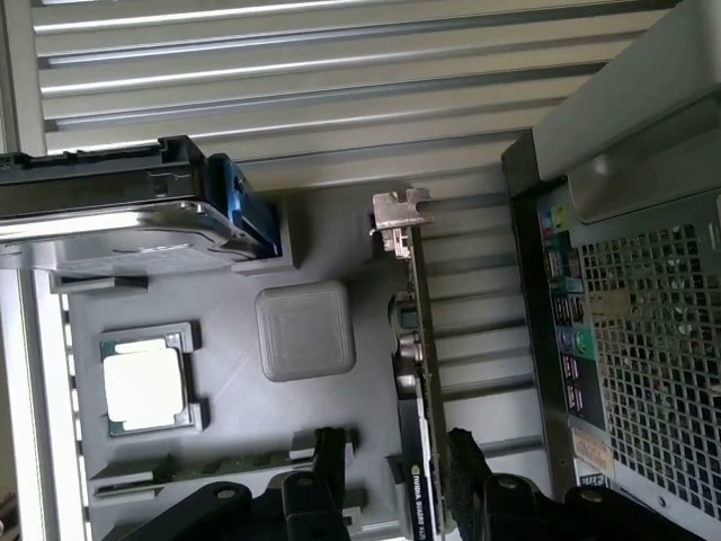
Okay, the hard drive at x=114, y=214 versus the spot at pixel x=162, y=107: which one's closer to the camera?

the hard drive at x=114, y=214

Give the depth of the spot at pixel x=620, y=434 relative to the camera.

22.1 cm

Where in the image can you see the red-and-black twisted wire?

I'd need a view that shows the red-and-black twisted wire, and this one doesn't.

